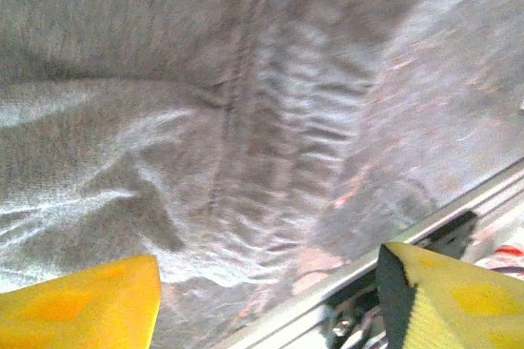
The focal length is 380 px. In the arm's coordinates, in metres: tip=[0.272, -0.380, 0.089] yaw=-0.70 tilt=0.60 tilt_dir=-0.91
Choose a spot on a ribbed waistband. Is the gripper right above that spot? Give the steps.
Ribbed waistband: at (286, 133)
Going straight down, the gripper lands at: (160, 128)
Offset right in the image ≈ 0.060 m
Offset up in the image ≈ -0.026 m
Image right, in the arm's axes = (cos(yaw), sin(yaw)) = (cos(-0.70), sin(-0.70)) = (0.765, -0.644)
Image up, in the arm's axes = (-sin(yaw), cos(yaw)) = (0.644, 0.765)
Move = offset right × image right + offset up × image up = 0.060 × (0.765, -0.644) + (-0.026) × (0.644, 0.765) = (0.029, -0.059) m
Goal = tip + move = (0.272, -0.380) + (0.029, -0.059) = (0.301, -0.439) m
Length of the move = √(0.029² + (-0.059)²) = 0.066 m
Lined up (within 0.02 m)? 0.066 ≥ 0.02, so no
